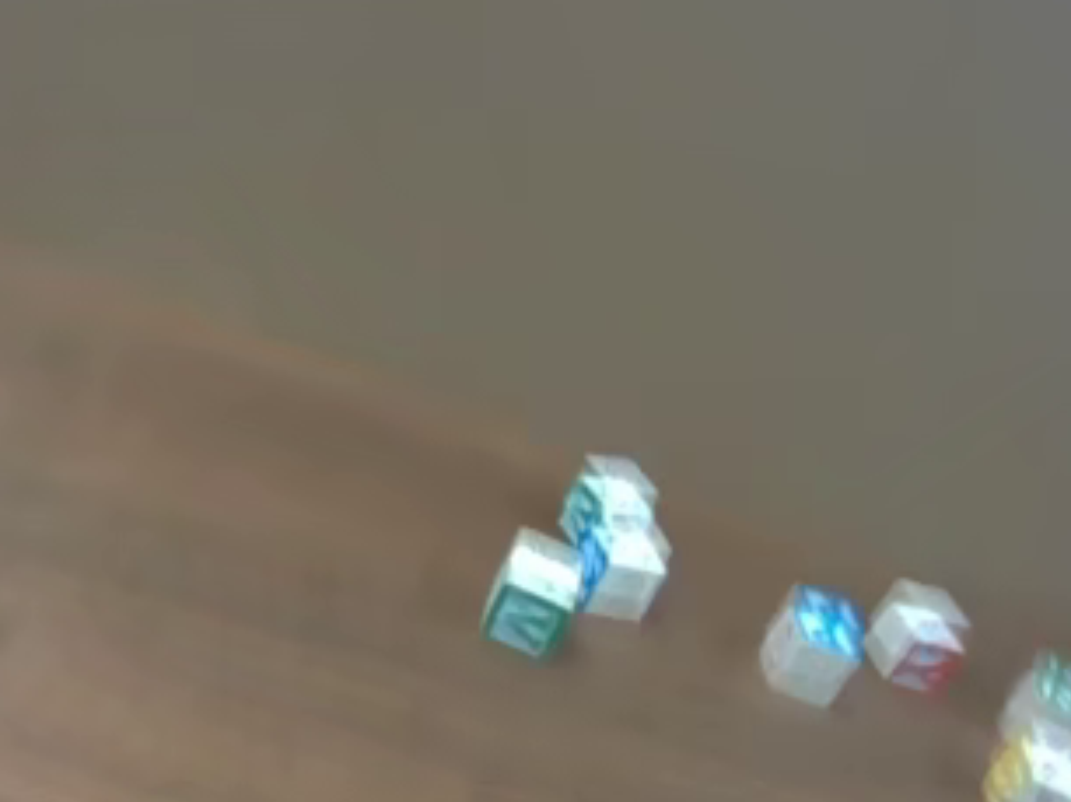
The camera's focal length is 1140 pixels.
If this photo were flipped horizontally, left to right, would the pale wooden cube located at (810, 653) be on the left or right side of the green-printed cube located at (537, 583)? Left
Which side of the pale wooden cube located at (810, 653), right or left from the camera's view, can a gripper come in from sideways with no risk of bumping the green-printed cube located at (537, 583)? Right
